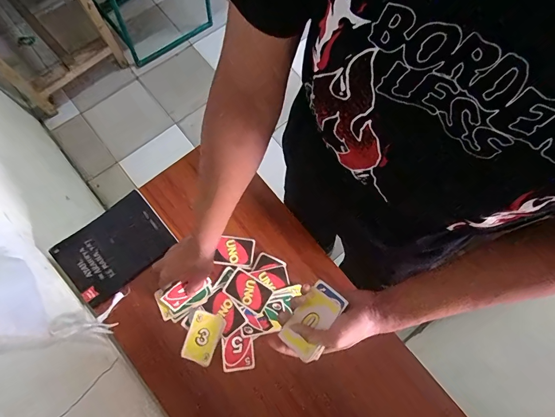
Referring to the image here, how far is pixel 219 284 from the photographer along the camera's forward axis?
664mm

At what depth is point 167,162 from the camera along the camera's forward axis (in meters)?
1.65

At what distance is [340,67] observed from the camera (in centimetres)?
29.6

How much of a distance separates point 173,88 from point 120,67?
251 mm

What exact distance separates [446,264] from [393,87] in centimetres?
26.4

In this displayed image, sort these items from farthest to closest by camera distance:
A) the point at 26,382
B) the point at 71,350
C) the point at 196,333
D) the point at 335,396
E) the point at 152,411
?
1. the point at 335,396
2. the point at 196,333
3. the point at 152,411
4. the point at 71,350
5. the point at 26,382

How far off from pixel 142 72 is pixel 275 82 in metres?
1.51

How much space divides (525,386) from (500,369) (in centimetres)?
5.8

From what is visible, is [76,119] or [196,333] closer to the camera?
[196,333]

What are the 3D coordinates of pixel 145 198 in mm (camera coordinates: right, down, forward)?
(-256, -18, 678)

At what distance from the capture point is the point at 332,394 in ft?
2.36

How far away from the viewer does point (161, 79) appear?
65.43 inches

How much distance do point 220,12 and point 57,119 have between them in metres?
0.93

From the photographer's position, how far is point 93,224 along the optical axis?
0.67 meters

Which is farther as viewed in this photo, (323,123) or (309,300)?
(309,300)

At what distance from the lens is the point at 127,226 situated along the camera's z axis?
0.67m

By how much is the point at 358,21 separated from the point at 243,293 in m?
0.52

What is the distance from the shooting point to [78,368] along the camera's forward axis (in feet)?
1.65

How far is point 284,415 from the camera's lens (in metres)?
0.70

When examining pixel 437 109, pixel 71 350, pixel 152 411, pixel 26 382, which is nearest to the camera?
pixel 437 109

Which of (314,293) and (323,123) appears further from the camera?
(314,293)

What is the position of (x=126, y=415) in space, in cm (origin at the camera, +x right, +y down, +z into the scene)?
(-22.4, 30.6, 51.9)

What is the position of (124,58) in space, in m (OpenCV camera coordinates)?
(-0.713, -0.698, 1.633)
